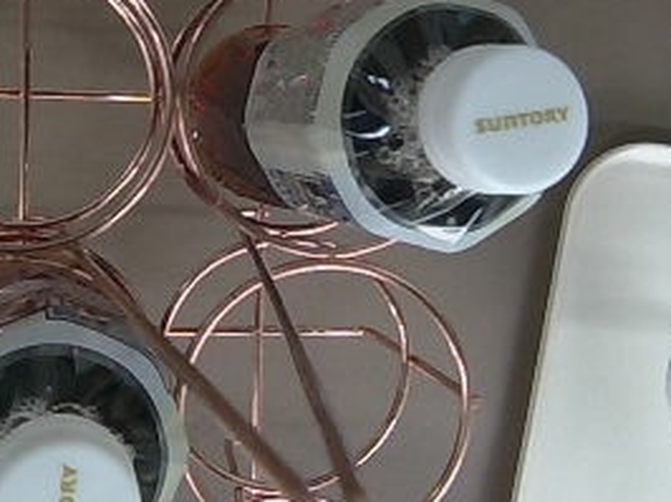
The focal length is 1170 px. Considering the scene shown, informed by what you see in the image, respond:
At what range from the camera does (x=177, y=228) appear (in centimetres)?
50.0

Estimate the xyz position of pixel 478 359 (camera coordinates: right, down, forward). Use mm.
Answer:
(64, 49, 548)

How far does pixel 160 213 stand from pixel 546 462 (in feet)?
0.709

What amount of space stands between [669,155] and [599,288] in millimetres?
69

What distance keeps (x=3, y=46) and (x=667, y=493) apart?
1.216 feet

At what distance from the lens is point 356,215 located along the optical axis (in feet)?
0.891

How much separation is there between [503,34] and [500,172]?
41mm

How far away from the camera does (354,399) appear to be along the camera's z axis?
0.536m

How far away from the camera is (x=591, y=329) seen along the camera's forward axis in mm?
556

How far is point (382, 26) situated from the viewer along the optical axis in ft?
0.868

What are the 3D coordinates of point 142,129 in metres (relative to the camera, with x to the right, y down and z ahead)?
(-0.081, -0.051, 0.489)

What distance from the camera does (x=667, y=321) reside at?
1.854 feet

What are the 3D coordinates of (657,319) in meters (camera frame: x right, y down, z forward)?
(0.149, 0.031, 0.563)

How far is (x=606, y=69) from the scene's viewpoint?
537 mm

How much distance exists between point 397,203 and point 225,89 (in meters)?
0.110

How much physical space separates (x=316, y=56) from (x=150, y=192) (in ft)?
0.744

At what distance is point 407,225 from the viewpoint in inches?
10.46

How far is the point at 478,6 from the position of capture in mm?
266
